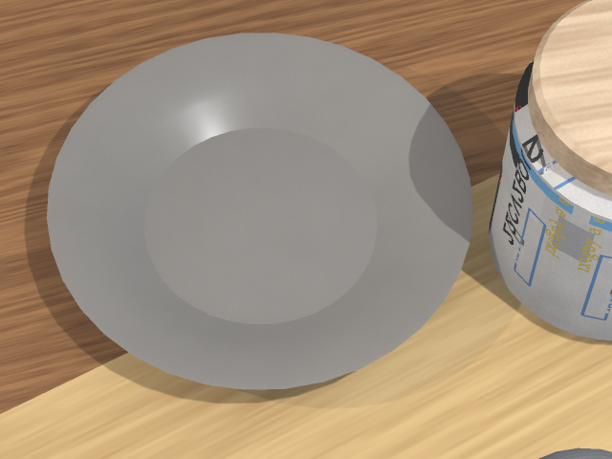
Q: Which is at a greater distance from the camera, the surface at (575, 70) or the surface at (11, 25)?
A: The surface at (11, 25).
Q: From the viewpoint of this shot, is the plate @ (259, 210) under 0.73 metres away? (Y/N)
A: Y.
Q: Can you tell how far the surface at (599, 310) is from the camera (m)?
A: Around 0.537 metres.
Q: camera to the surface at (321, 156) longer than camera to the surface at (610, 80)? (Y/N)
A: Y.
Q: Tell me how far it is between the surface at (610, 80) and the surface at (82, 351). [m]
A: Around 0.199 metres.
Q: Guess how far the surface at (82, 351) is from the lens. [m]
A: Around 0.554 metres.
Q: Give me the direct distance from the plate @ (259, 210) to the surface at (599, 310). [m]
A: Around 0.126 metres.
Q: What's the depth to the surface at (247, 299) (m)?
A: Around 0.561 metres.
